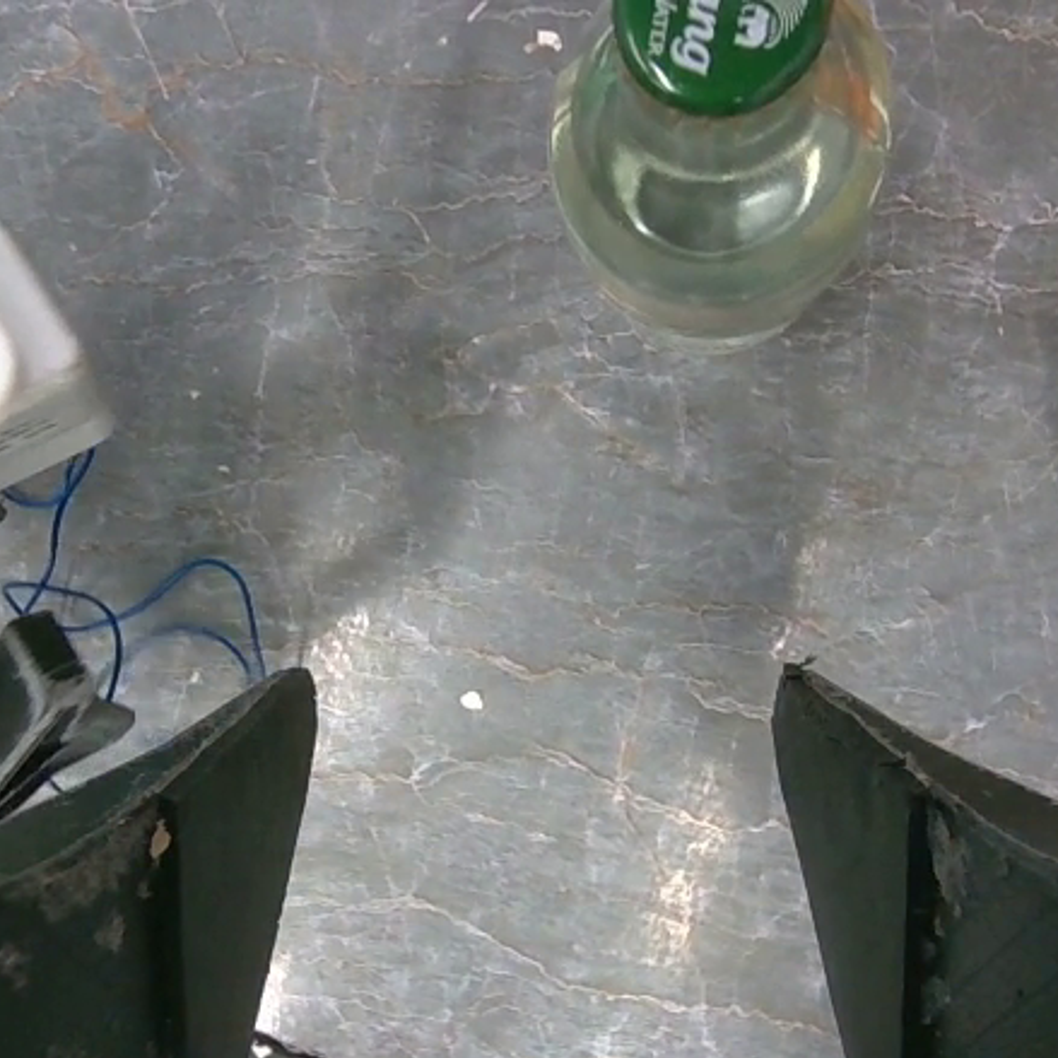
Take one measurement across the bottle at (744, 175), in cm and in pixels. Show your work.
Physical size ~ 5.9 cm
Edges: (553, 175), (880, 175)
Size in pixels = 880 - 553 = 327 px
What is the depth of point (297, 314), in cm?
30.0
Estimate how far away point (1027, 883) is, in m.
0.07
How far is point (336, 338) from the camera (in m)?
0.30
